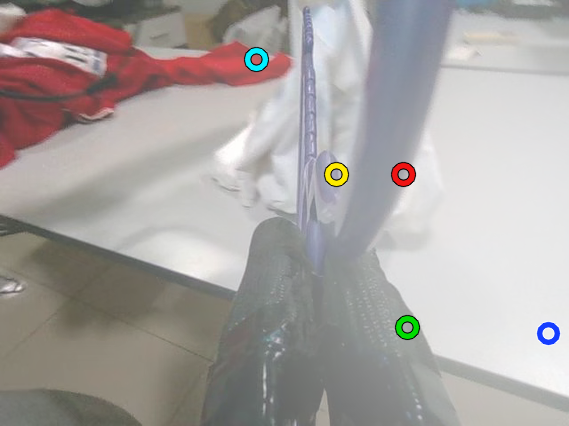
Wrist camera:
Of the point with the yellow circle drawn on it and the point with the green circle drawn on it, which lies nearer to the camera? the point with the green circle drawn on it
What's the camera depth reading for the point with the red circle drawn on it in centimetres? about 6.0 centimeters
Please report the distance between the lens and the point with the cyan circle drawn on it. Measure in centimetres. about 79.9 centimeters
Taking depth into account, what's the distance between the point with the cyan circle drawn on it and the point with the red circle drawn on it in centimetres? about 81.4 centimeters
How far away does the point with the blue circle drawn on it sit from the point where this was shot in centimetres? about 24.7 centimeters
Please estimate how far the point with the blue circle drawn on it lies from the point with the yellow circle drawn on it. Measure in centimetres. about 25.4 centimeters
